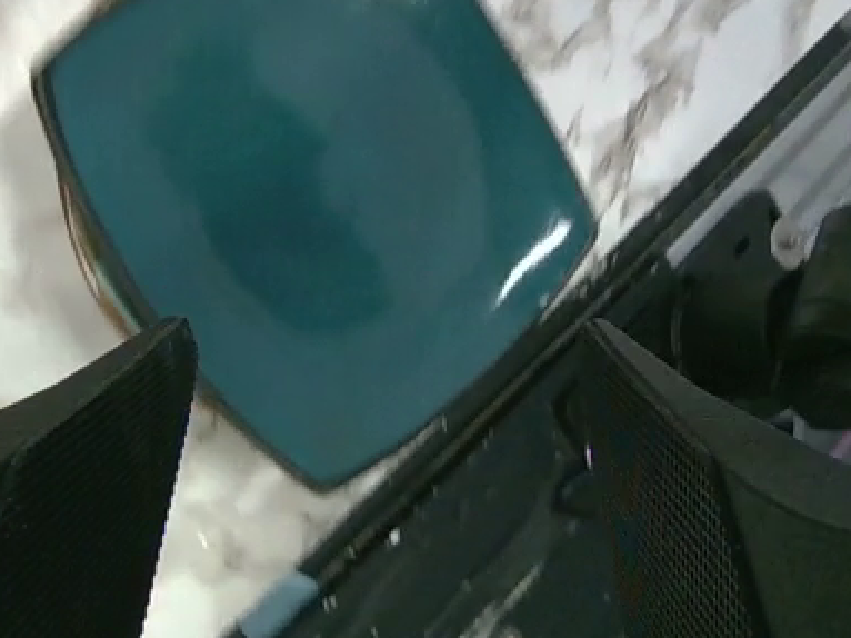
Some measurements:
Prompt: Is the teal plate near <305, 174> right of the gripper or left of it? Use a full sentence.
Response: To grasp the teal plate near <305, 174>, the jaws have to slide left.

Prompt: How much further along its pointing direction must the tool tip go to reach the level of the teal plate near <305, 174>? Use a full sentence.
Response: Projected onto the approach axis, the distance from the fingertips to the teal plate near <305, 174> comes to 134 mm.

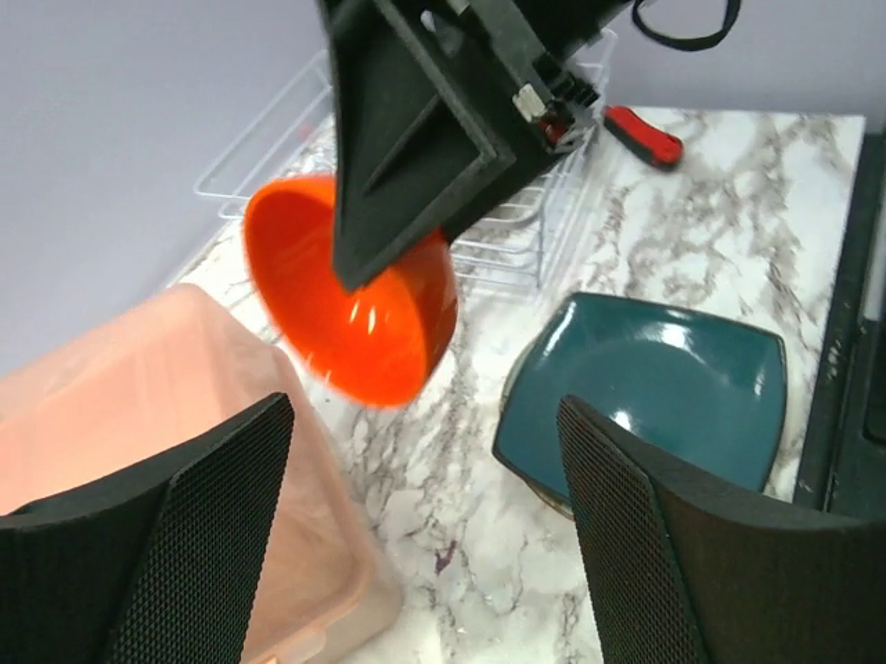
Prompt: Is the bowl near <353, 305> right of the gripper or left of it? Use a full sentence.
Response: To grasp the bowl near <353, 305>, the jaws have to slide left.

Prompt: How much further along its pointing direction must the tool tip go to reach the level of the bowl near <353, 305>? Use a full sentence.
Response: Projected onto the approach axis, the distance from the fingertips to the bowl near <353, 305> comes to 98 mm.

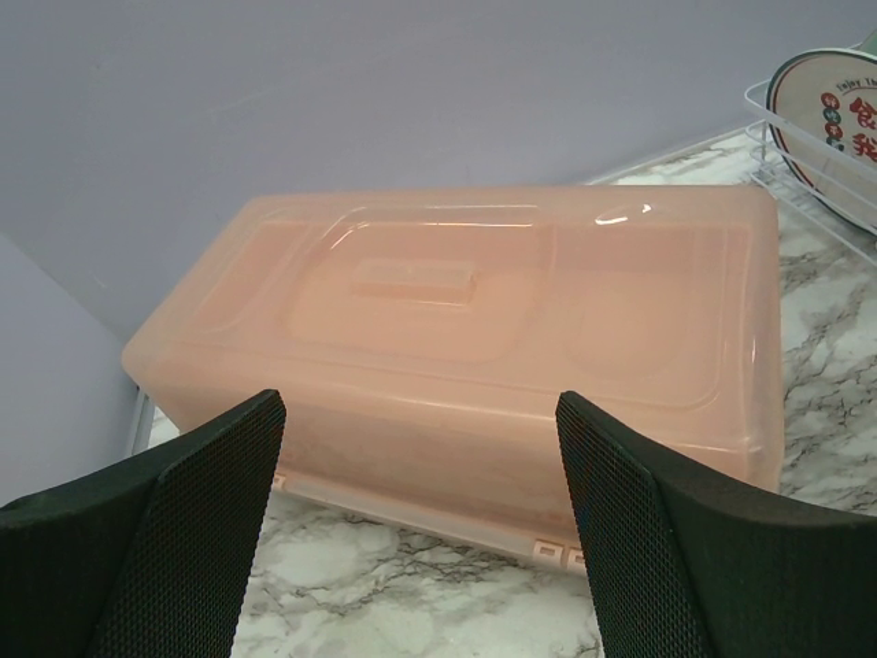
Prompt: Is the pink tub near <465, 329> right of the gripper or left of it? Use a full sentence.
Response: To grasp the pink tub near <465, 329>, the jaws have to slide right.

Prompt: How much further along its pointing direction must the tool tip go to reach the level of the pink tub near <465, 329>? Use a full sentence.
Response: Projected onto the approach axis, the distance from the fingertips to the pink tub near <465, 329> comes to 115 mm.

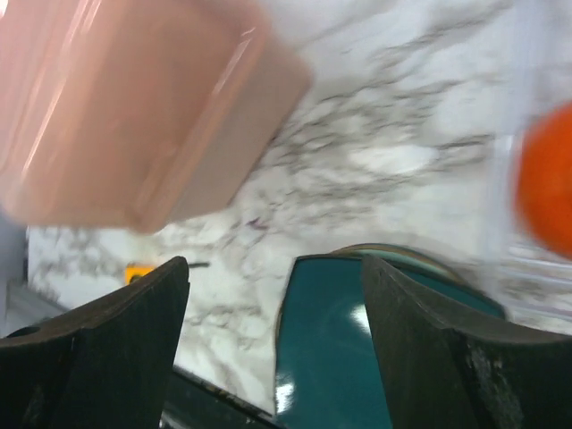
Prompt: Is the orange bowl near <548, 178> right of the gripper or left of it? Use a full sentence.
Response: To grasp the orange bowl near <548, 178>, the jaws have to slide right.

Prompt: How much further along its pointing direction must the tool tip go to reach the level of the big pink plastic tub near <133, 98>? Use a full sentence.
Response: Projected onto the approach axis, the distance from the fingertips to the big pink plastic tub near <133, 98> comes to 114 mm.

